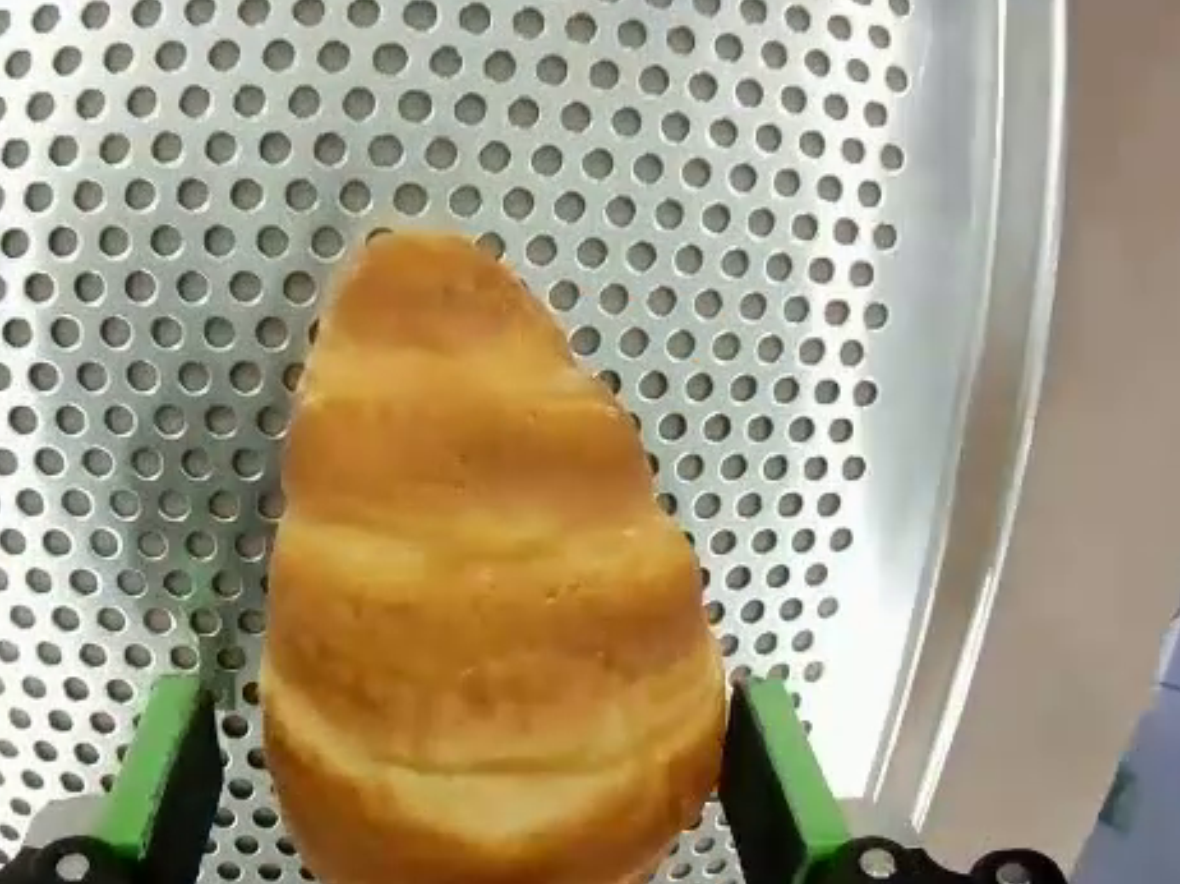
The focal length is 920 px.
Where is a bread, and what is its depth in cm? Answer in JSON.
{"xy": [496, 685], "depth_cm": 10.1}
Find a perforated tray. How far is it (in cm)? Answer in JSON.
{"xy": [37, 116], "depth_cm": 12.4}
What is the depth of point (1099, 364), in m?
0.159
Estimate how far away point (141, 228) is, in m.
0.130
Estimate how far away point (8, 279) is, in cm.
12.9
